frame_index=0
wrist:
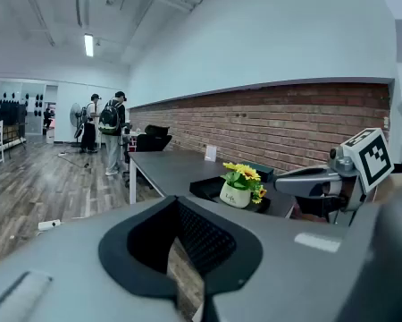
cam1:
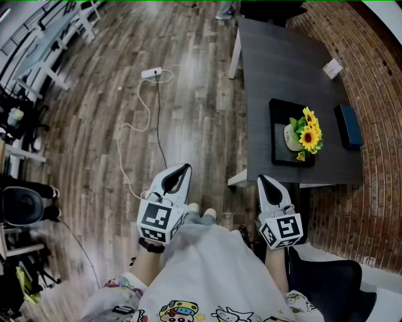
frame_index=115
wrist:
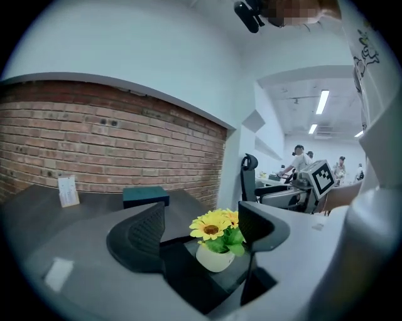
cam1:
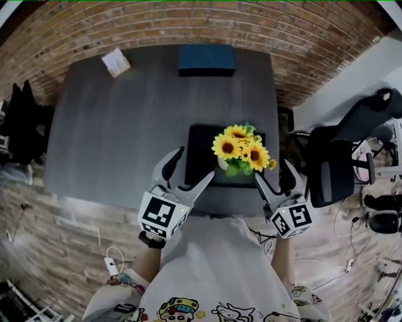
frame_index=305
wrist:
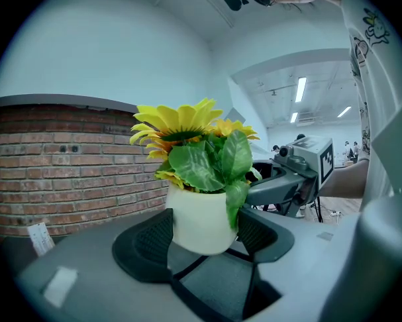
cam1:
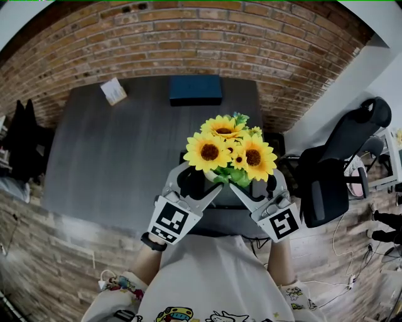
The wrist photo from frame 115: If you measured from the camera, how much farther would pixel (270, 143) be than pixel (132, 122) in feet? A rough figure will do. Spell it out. Five feet.
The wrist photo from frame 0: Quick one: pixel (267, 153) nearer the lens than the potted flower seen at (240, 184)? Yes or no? No.
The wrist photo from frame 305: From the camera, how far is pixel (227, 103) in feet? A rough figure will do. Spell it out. Three feet.
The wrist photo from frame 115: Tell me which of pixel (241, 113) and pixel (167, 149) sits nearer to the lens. Pixel (167, 149).
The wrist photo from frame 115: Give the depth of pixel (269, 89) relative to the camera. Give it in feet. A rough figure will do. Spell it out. Six feet.
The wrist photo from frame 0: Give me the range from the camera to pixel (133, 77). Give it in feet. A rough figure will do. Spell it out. Ten feet.
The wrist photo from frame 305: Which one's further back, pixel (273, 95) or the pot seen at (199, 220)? Pixel (273, 95).
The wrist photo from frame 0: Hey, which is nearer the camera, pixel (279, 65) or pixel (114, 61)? Pixel (279, 65).
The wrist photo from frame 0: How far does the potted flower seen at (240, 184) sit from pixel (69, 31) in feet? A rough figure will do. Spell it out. Fourteen feet.
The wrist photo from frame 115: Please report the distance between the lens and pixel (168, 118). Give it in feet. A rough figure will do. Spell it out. Two feet.
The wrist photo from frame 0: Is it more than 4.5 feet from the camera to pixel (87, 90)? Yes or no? Yes.
